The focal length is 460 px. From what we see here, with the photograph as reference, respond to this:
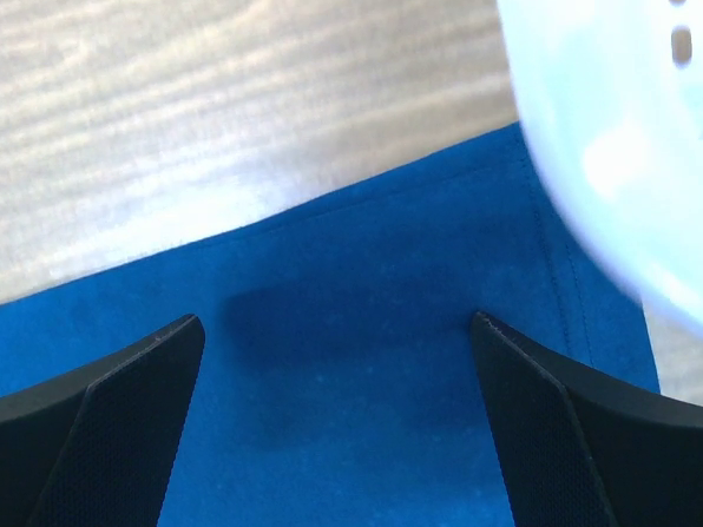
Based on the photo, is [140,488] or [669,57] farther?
[669,57]

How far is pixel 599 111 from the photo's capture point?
0.14m

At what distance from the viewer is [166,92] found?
15.3 centimetres

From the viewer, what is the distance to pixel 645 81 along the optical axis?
5.19 inches

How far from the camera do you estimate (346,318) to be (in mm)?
157

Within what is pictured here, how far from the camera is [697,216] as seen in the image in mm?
137

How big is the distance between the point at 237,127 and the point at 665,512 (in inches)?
5.64

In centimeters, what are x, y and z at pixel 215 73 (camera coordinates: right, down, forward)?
(-4.4, -6.2, 15.0)

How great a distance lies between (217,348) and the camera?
6.46 inches

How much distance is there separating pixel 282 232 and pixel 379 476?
0.09 metres

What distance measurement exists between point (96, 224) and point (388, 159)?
105 millimetres

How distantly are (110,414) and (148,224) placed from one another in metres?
0.08

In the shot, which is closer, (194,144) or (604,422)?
(604,422)

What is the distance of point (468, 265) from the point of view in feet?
0.49

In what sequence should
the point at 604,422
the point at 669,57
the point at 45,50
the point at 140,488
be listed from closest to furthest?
the point at 604,422 → the point at 140,488 → the point at 669,57 → the point at 45,50

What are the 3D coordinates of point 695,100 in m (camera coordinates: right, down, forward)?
(0.099, -0.047, 0.132)

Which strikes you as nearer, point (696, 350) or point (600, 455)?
point (600, 455)

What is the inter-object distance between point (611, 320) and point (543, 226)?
0.04 meters

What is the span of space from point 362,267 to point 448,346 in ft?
0.13

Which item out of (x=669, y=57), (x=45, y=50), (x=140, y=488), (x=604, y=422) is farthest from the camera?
(x=45, y=50)

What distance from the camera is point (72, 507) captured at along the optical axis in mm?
80

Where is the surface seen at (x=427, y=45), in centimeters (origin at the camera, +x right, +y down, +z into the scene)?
(2.3, -6.7, 14.0)

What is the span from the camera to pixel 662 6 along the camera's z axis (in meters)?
0.13
